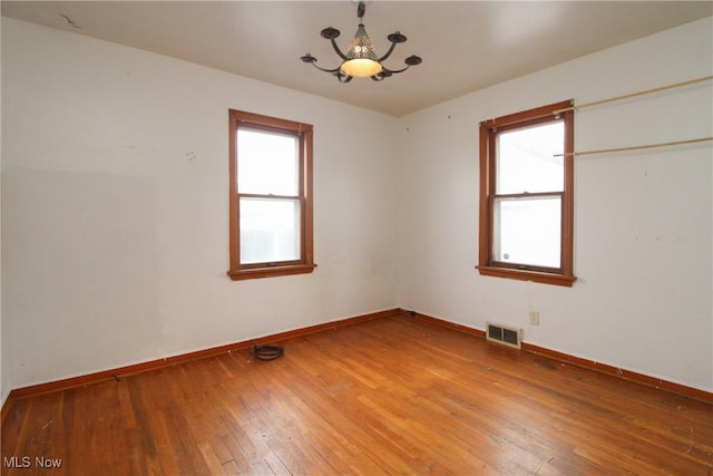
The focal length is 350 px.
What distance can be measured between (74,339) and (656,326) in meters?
4.43

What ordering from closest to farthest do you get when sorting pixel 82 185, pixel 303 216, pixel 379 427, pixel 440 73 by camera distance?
pixel 379 427
pixel 82 185
pixel 440 73
pixel 303 216

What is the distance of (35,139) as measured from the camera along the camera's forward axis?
2.50m

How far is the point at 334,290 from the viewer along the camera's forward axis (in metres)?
4.17

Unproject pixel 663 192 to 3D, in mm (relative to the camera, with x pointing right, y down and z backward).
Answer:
(2300, -342, -2619)

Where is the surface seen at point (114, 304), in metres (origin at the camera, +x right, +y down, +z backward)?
(-1.94, 0.54, -2.80)

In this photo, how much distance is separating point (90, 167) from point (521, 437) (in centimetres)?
351

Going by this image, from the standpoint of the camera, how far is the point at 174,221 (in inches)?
120

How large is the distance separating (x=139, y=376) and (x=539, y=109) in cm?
421

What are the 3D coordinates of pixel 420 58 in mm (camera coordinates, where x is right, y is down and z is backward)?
(506, -1417, -2762)

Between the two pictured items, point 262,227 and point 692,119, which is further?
point 262,227

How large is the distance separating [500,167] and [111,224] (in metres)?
3.67

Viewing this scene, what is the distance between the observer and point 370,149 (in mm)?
4484

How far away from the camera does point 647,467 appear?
1.79 meters

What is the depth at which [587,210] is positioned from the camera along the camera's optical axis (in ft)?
9.84

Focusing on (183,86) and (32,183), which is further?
(183,86)

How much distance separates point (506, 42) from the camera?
276cm

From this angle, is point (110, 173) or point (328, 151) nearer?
point (110, 173)

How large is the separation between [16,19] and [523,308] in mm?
4695

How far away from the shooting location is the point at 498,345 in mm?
3562

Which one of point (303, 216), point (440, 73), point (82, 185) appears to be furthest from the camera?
point (303, 216)

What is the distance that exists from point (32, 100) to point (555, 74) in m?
4.20

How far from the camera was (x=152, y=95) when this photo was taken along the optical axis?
2.93m
